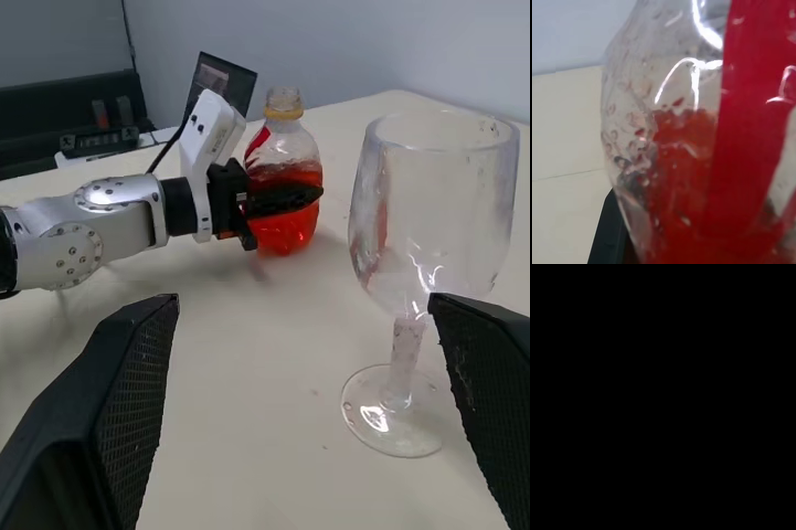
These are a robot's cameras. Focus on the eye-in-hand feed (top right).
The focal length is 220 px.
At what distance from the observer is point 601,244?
63 millimetres

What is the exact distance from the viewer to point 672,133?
15.6cm

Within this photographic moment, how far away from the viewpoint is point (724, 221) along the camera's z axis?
0.07 meters

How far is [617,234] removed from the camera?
0.06m

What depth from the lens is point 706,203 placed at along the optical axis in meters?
0.08

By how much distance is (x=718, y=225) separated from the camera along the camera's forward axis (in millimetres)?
66

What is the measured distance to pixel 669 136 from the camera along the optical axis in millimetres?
154
